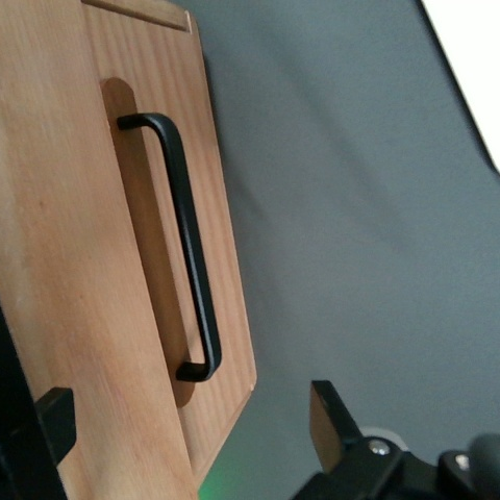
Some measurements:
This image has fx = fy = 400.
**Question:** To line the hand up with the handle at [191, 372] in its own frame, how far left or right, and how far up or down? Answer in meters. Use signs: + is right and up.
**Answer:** (-0.004, -0.035)

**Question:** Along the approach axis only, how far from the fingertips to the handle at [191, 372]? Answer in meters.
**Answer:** 0.092

